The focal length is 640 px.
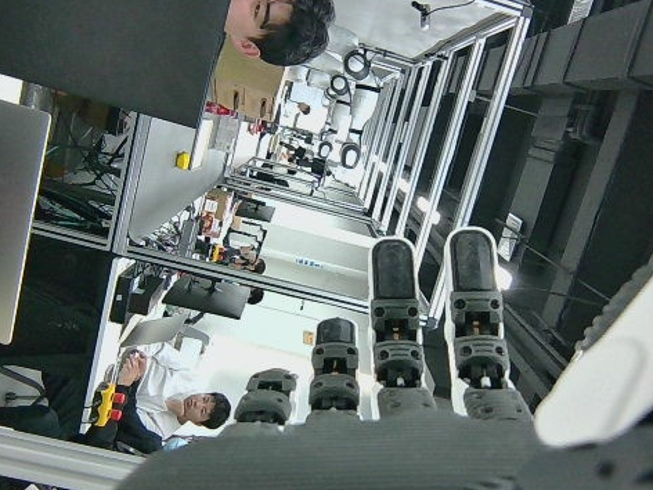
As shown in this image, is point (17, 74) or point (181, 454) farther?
point (17, 74)

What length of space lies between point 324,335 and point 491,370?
0.063 meters

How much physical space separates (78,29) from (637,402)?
730 mm

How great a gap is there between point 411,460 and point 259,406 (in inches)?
3.78

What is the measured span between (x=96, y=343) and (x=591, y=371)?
2391mm

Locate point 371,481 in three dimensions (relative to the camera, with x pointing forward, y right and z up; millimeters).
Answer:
(110, 8, -41)

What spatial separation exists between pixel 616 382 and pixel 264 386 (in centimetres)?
13.8

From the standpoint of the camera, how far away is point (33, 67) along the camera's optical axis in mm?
722

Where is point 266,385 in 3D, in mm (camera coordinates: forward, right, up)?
(226, -21, -50)

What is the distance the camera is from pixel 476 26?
104.95 inches

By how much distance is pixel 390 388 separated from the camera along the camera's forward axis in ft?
0.686

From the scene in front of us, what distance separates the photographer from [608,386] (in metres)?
0.109

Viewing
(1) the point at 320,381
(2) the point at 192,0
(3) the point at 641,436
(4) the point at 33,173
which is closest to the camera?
(3) the point at 641,436

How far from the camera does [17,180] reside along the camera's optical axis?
2.807 feet

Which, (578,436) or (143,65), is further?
(143,65)

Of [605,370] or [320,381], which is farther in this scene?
[320,381]

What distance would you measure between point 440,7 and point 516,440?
2.447 m

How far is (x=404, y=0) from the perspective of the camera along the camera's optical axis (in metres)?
2.530

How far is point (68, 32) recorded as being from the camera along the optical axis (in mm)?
709

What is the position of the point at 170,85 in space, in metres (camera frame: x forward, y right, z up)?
(0.702, -0.168, 0.172)

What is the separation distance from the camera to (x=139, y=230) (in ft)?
7.870

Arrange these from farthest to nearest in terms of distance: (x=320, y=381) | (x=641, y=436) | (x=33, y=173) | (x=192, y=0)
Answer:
(x=33, y=173)
(x=192, y=0)
(x=320, y=381)
(x=641, y=436)

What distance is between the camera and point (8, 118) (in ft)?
2.764
